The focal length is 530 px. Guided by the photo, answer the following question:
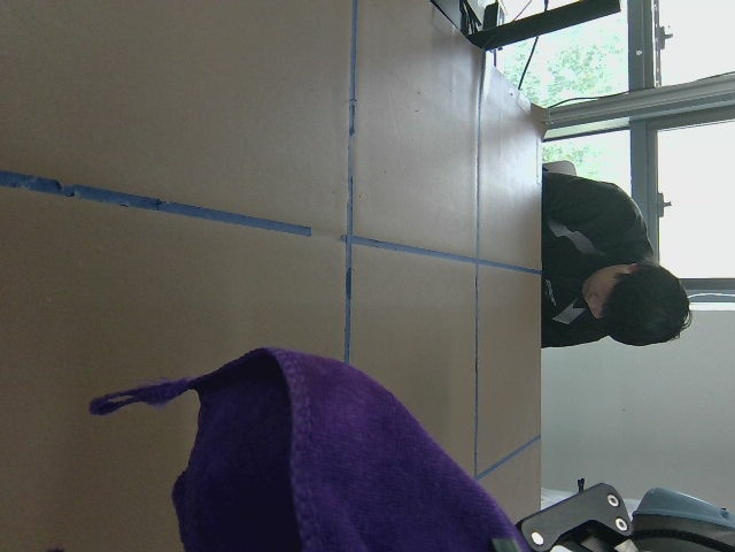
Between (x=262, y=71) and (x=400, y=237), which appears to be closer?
(x=262, y=71)

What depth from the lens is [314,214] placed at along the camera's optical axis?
1.995ft

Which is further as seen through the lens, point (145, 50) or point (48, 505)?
point (145, 50)

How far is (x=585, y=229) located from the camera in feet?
5.032

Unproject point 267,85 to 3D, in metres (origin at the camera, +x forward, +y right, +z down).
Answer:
(0.548, -0.104, -0.198)

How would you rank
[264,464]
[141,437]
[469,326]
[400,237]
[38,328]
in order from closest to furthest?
[264,464] < [38,328] < [141,437] < [400,237] < [469,326]

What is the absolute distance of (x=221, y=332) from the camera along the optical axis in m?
0.495

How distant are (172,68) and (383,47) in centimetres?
36.2

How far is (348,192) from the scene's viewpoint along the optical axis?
66.3 cm

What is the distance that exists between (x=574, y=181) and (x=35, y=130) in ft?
4.738

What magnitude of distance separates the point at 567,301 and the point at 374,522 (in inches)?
62.93

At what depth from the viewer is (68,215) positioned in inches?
15.04

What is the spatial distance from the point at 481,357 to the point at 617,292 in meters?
0.610

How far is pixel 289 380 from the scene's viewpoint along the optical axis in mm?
156

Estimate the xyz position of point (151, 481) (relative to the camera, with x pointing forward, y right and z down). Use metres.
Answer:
(0.433, -0.176, 0.164)

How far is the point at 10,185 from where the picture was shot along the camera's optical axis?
351mm

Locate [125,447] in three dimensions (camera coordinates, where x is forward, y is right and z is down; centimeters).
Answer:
(41.5, -18.8, 13.1)

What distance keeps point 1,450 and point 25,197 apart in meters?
0.167

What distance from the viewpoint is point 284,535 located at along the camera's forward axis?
0.152 m

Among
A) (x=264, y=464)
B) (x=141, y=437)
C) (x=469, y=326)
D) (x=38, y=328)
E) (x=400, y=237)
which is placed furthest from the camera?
(x=469, y=326)

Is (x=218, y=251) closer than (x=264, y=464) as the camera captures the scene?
No

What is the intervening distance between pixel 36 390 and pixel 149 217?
0.502ft

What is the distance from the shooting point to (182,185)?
1.513 ft
